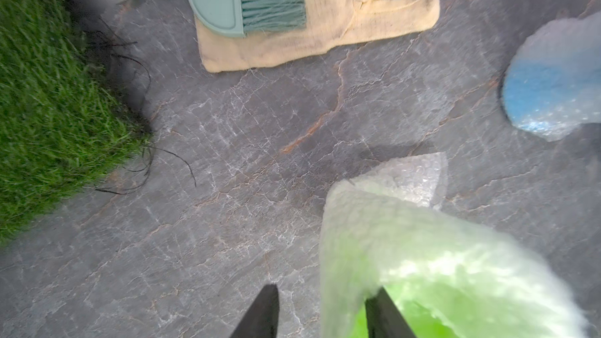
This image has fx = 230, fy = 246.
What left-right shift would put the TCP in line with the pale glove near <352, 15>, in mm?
Right: 35 mm.
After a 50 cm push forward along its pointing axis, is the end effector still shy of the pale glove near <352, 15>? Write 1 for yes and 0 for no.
0
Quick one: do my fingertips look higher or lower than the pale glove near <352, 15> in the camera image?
Lower.
